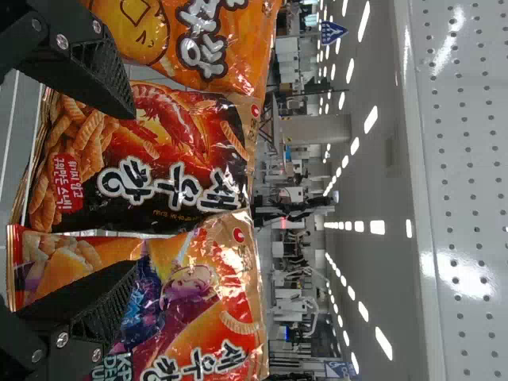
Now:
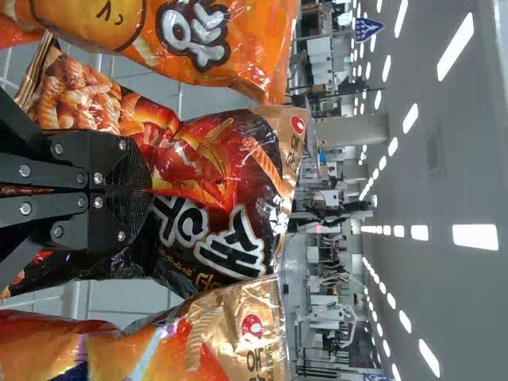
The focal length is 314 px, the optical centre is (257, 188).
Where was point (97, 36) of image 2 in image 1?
[135, 54]
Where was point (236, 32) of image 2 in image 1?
[232, 55]
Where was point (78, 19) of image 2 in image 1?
[123, 42]
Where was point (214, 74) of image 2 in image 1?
[215, 84]
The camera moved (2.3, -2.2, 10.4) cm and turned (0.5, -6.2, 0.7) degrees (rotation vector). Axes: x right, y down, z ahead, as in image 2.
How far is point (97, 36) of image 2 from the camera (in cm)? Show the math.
In image 1: (135, 54)
Lens distortion: small
Corrected for the turn = (135, 54) rotated by (-0.5, 6.2, -0.7) degrees = (172, 63)
Shift in x = 172 - 97 = 75 px
Pixels from centre = 172 - 257 = -85 px
Depth = (focal length * move right - pixels from centre * move ahead) / shift = (314 * 2.3 - (-85) * 10.4) / 75 = (722.2 - (-884)) / 75 = 1606.2 / 75 = 21.4 cm
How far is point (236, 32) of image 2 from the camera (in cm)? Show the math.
In image 1: (232, 55)
Lens distortion: small
Corrected for the turn = (232, 55) rotated by (-0.5, 6.2, -0.7) degrees = (264, 59)
Shift in x = 264 - 236 = 28 px
Pixels from centre = 264 - 257 = 7 px
Depth = (focal length * move right - pixels from centre * move ahead) / shift = (314 * 2.3 - 7 * 10.4) / 28 = (722.2 - 72.8) / 28 = 649.4 / 28 = 23.2 cm
